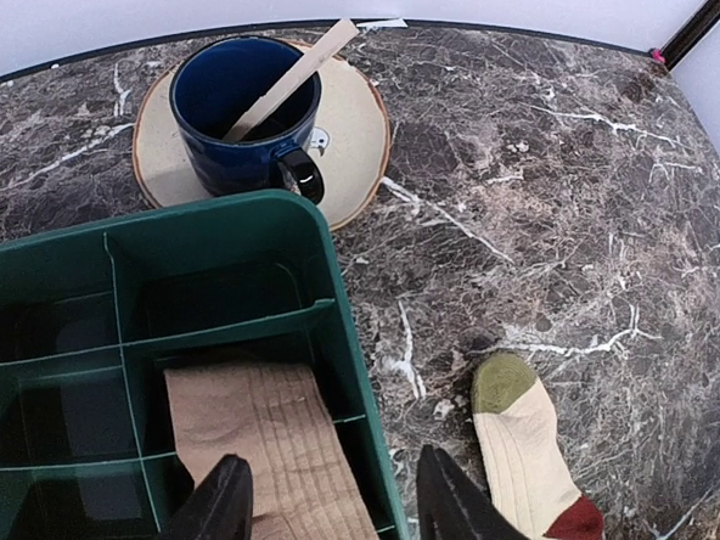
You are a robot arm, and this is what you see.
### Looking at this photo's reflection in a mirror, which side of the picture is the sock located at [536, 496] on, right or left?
left

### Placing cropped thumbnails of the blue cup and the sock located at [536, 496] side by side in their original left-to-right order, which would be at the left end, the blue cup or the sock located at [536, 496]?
the blue cup

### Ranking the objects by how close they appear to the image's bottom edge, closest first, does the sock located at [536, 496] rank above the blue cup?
yes

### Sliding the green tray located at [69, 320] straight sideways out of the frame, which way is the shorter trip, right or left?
left

